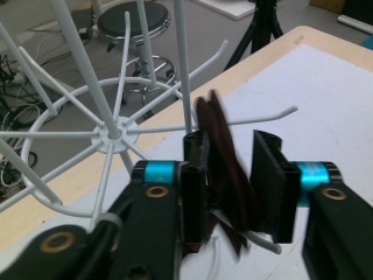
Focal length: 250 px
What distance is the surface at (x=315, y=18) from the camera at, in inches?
74.7 inches
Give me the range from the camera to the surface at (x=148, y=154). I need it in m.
0.397 metres
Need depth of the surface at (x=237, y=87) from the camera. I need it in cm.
47.5 centimetres
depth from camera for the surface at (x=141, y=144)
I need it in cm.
41.4 centimetres
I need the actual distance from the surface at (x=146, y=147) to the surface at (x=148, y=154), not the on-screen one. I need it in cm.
1.6 centimetres
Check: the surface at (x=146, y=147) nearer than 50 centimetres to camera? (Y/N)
Y
